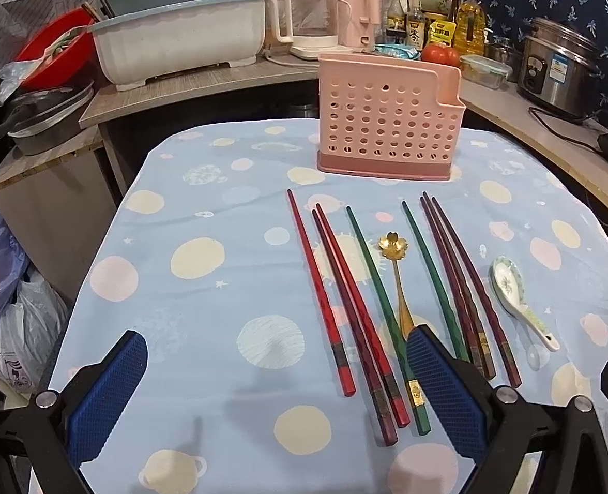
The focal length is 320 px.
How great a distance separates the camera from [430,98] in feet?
1.05

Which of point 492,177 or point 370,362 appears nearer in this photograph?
point 370,362

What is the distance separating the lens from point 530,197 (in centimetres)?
37.2

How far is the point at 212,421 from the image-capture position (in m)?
0.18

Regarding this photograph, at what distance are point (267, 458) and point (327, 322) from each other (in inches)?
4.34

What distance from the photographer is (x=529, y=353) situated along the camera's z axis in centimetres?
20.6

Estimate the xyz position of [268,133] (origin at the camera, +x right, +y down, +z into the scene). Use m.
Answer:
(-0.056, -0.182, 0.487)

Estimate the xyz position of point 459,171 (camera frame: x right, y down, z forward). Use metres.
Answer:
(0.226, -0.106, 0.412)

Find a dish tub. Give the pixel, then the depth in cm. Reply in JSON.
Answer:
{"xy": [180, 34], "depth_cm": 51.5}

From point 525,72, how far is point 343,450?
975 mm

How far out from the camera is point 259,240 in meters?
0.30

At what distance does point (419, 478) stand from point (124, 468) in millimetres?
185

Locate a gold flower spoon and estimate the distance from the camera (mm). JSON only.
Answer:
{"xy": [394, 255], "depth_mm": 287}

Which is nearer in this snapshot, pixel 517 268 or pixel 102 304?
pixel 102 304

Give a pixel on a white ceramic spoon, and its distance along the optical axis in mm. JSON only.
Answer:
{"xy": [519, 296], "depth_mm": 247}

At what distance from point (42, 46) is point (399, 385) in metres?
1.09

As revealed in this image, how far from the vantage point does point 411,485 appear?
14.6 cm

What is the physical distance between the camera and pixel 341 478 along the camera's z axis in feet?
0.50

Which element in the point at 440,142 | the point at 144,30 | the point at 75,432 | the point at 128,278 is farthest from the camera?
the point at 144,30

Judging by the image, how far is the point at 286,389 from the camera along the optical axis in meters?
0.20

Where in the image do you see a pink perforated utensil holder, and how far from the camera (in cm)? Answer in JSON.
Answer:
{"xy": [390, 115], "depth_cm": 33.9}

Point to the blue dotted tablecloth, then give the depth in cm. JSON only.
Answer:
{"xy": [211, 263], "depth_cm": 27.9}
